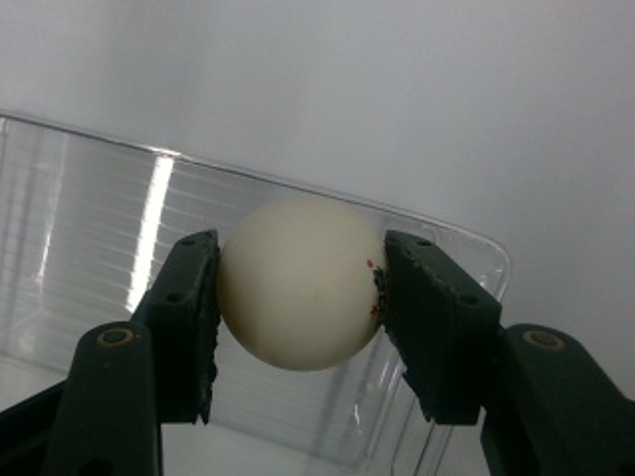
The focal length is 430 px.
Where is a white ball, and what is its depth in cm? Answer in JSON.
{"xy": [302, 250], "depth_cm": 7.9}
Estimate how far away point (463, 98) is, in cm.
21.2
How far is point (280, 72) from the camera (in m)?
0.221
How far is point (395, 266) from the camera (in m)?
0.082
